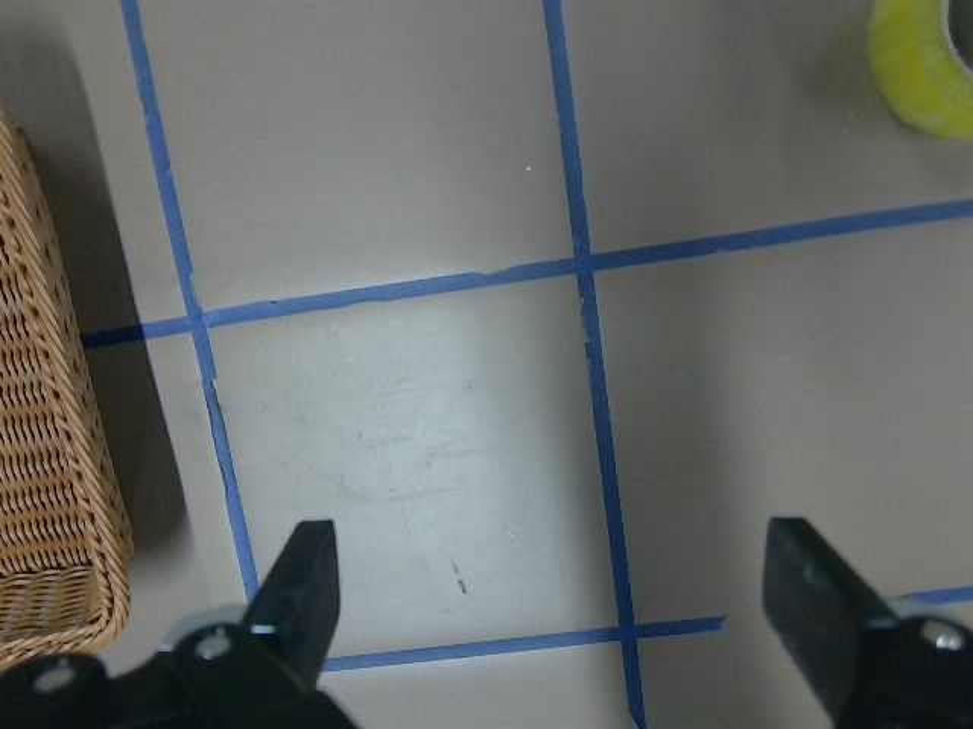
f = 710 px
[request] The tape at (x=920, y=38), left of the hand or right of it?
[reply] right
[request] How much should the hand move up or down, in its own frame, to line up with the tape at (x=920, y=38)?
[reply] 6.1 inches up
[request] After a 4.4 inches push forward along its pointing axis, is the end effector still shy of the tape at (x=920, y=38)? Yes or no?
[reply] yes
